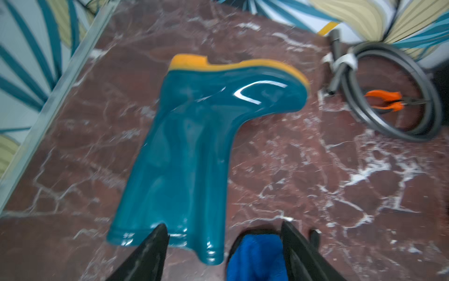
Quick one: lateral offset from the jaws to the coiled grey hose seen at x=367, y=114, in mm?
right: 283
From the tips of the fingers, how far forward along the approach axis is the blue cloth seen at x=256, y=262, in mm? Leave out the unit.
65
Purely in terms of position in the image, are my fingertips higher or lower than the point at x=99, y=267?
higher
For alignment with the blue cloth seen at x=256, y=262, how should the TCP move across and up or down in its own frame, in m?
right: 0.047, down: 0.163
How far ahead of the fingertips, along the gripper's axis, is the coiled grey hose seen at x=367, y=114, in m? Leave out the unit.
0.234
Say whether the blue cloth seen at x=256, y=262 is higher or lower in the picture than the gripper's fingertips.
lower
